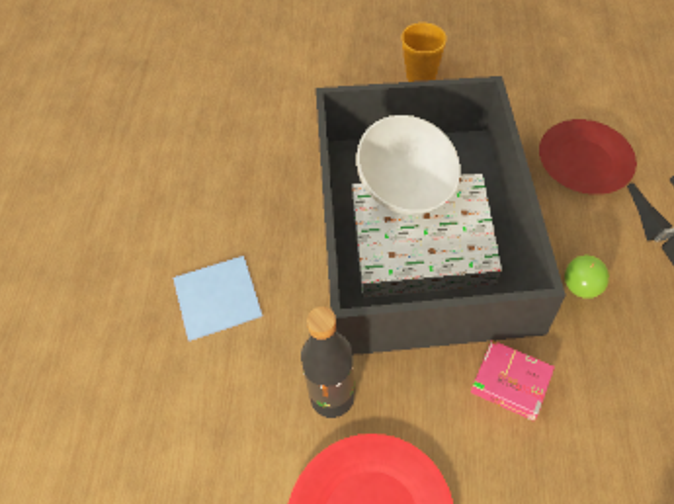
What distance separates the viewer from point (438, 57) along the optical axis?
1168 mm

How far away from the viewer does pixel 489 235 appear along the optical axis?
97.8cm

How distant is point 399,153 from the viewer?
102.2cm

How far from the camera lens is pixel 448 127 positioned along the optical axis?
1153mm

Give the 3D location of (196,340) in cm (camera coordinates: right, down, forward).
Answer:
(-19.2, 12.2, 99.0)

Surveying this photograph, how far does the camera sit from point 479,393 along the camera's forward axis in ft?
3.00

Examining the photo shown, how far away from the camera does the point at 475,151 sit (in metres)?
1.14

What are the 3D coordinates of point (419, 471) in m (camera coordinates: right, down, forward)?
(0.105, 0.272, 0.867)

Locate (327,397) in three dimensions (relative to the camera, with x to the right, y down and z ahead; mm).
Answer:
(-9, 176, 855)

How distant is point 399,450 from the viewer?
0.88m

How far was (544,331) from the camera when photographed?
950mm

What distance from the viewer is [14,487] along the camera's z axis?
0.90 metres
